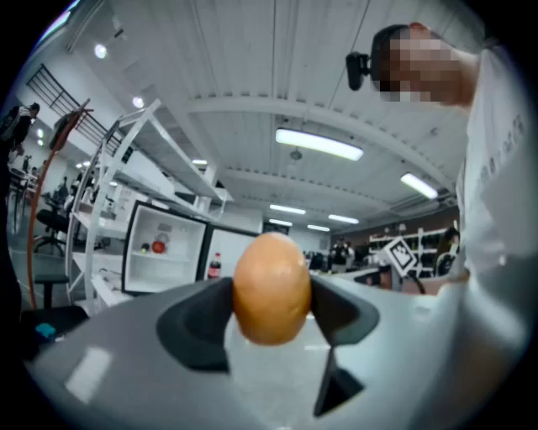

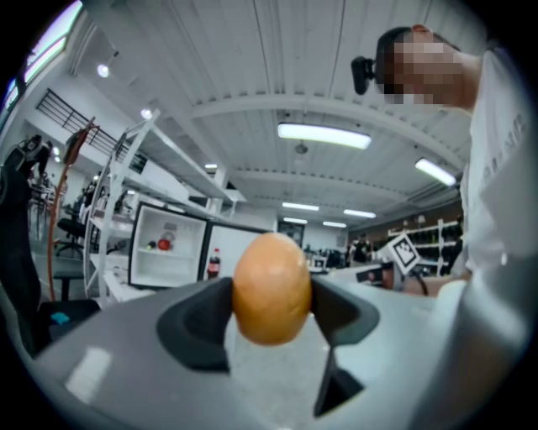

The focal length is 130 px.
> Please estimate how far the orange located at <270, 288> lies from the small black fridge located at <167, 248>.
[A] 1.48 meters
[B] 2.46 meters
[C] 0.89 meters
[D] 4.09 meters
[C]
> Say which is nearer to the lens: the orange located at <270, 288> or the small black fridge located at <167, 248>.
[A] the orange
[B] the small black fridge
[A]
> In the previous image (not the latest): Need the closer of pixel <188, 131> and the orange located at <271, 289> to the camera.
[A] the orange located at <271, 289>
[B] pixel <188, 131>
[A]
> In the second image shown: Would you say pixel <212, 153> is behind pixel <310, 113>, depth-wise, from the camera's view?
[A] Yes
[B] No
[A]
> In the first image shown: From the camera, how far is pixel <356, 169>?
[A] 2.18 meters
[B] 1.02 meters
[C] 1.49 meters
[A]
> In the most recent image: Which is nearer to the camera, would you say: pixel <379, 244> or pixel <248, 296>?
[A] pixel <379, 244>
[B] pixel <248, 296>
[B]
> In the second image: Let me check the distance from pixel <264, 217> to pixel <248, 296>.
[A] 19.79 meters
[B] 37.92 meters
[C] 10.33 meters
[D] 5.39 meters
[D]
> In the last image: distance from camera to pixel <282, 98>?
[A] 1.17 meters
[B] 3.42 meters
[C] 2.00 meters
[A]
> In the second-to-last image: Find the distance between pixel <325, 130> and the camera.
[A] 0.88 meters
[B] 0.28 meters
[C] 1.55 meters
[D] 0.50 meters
[C]
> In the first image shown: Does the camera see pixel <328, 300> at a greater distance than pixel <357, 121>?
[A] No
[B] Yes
[A]
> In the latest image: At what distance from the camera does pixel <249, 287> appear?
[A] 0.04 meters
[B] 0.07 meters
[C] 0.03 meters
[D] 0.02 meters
[B]
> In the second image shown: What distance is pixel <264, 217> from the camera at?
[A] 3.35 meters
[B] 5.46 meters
[B]
